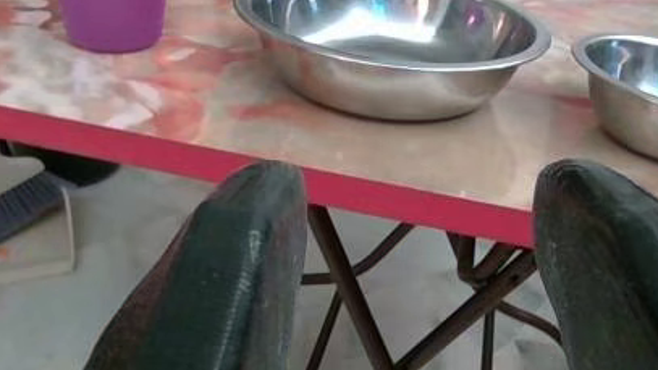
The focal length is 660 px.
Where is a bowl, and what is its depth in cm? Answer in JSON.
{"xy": [371, 42], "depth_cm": 41.8}
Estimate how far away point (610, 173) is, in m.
0.09
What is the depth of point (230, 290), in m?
0.06
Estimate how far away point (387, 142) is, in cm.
32.3
